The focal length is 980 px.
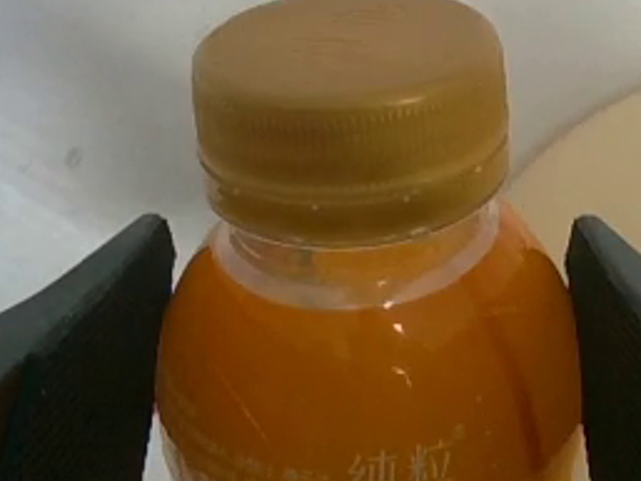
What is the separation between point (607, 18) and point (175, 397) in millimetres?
218

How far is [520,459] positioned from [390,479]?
17 millimetres

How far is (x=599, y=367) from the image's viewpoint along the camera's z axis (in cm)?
11.9

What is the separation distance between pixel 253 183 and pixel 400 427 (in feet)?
0.105

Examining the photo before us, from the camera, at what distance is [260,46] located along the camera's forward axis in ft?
0.388

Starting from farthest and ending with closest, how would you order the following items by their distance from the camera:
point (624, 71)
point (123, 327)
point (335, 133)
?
point (624, 71)
point (123, 327)
point (335, 133)

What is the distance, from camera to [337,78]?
0.350ft

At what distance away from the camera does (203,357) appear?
0.402ft

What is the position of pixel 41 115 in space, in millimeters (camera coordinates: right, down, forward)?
(-70, -32, 249)

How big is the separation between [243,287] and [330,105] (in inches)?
1.13

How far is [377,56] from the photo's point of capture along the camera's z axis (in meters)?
0.111

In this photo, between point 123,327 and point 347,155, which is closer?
point 347,155

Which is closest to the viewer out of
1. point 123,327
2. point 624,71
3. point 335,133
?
point 335,133

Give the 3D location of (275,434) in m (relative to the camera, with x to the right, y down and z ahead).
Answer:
(-0.005, 0.022, 0.115)

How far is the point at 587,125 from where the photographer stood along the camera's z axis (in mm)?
292

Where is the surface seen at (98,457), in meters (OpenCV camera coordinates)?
(-0.025, 0.024, 0.116)

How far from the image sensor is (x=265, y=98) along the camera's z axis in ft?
0.346

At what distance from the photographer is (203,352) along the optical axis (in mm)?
123

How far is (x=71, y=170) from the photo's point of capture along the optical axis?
10.08 inches

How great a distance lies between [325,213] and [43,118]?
0.528 feet

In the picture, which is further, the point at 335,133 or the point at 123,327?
the point at 123,327
